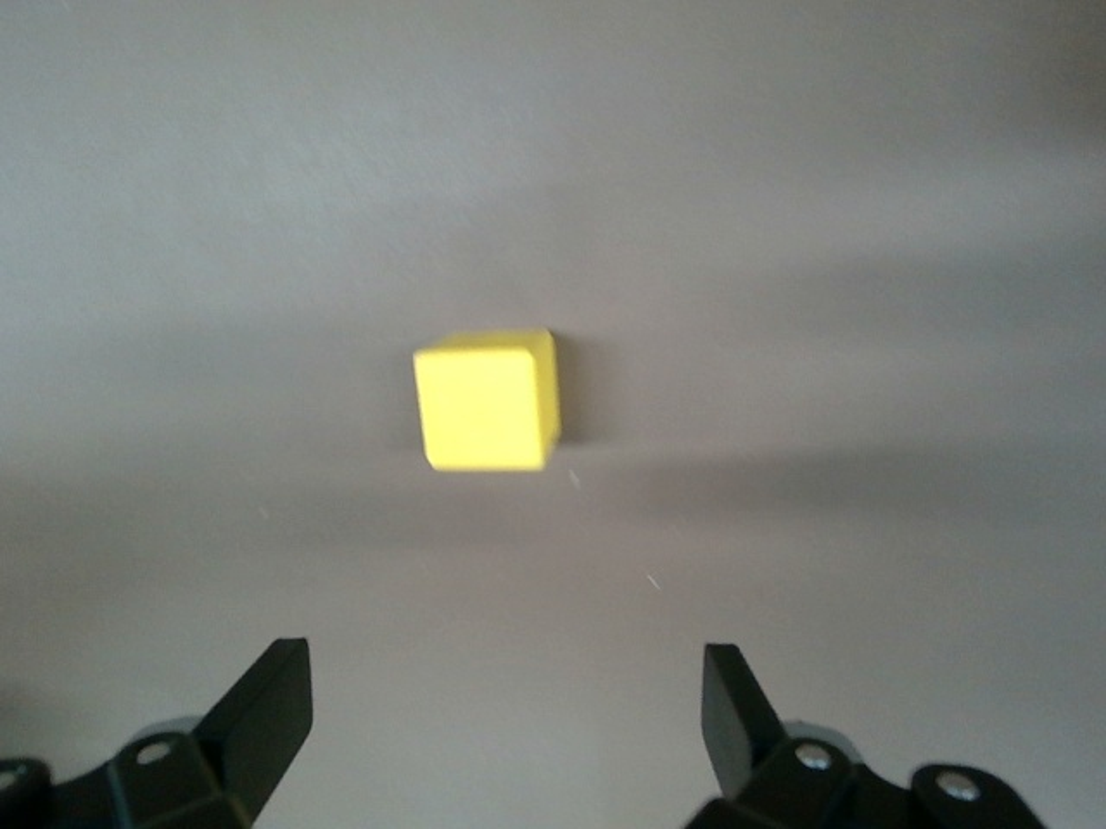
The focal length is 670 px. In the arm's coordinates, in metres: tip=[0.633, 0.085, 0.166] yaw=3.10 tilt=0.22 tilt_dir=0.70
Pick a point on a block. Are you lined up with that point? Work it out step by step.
Block: pixel (489, 406)
Where the gripper would land: (588, 448)
Error right in the picture ~ -0.032 m
Error up in the picture ~ 0.035 m
Picture right, in the arm's axes = (cos(yaw), sin(yaw)) = (cos(3.10), sin(3.10)) = (-0.999, 0.042)
Picture up, in the arm's axes = (-sin(yaw), cos(yaw)) = (-0.042, -0.999)
Move = error right * picture right + error up * picture up = -0.032 * (-0.999, 0.042) + 0.035 * (-0.042, -0.999) = (0.030, -0.036) m
Goal = tip + move = (0.633, 0.085) + (0.030, -0.036) = (0.663, 0.049) m
Length of the move = sqrt(0.030**2 + (-0.036)**2) = 0.047 m
Lined up (within 0.02 m)? 0.047 >= 0.02, so no
